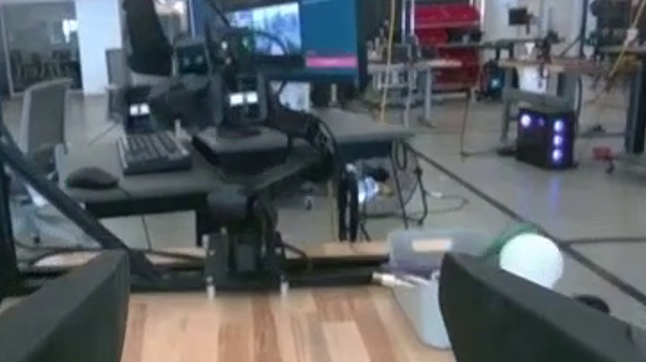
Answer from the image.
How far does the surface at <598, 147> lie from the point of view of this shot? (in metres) Maybe 5.465 metres.
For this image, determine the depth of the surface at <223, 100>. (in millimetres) It's roughly 662 millimetres from the lens.
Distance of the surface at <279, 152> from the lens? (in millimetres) Maybe 988 millimetres.
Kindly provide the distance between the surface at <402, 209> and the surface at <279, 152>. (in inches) About 109.5 inches.
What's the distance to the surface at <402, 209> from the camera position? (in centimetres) The depth is 370.5 centimetres.
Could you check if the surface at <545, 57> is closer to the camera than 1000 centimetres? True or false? True
